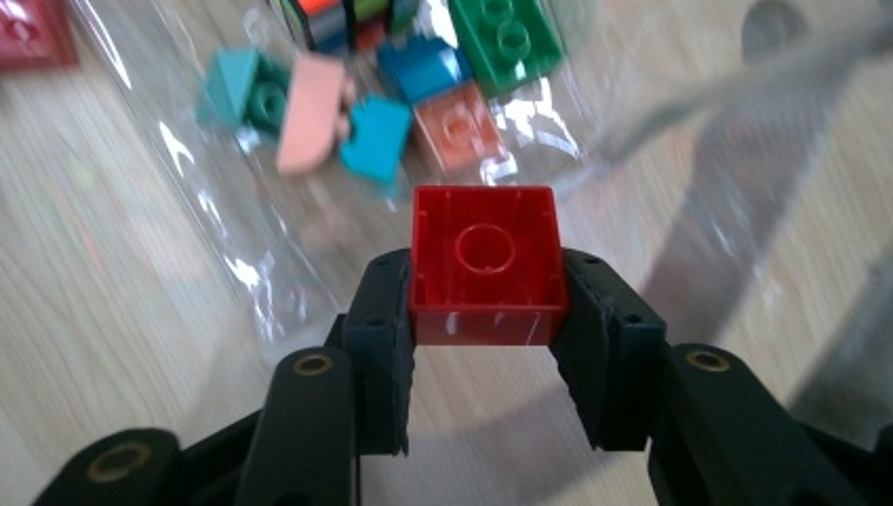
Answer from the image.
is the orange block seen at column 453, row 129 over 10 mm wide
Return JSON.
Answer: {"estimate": true}
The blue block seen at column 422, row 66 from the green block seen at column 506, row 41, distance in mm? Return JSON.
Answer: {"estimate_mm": 36}
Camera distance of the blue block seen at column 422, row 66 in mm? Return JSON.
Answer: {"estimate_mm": 192}
